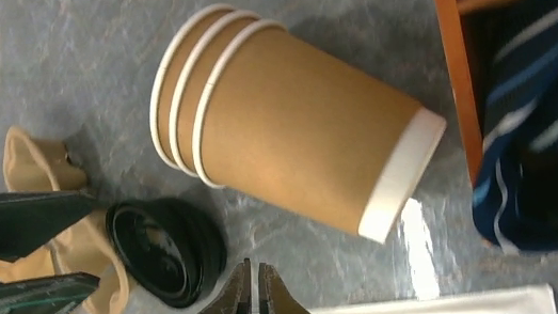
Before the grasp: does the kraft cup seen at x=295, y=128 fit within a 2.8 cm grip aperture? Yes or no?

No

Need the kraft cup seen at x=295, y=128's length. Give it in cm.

9.5

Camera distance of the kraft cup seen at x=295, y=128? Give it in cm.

16.9

